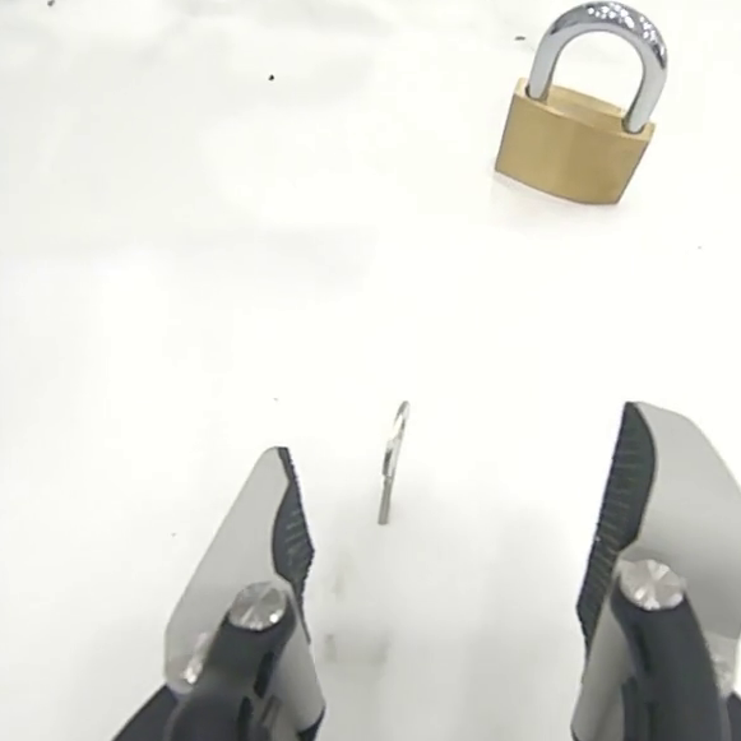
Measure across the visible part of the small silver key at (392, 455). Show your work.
Real size: about 3.6 cm
Opposite edges: (379, 523), (403, 401)
Size in pixels = sqrt((403 - 379)^2 + (523 - 401)^2) = 124 px
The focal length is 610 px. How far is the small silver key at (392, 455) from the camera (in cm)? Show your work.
Depth = focal length * real size / size in pixels = 610 * 3.6 / 124 = 17.7 cm
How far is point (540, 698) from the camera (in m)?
0.155
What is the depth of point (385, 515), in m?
0.167
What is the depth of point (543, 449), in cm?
17.7
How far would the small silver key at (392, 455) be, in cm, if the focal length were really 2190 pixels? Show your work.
Depth = focal length * real size / size in pixels = 2190 * 3.6 / 124 = 63.6 cm
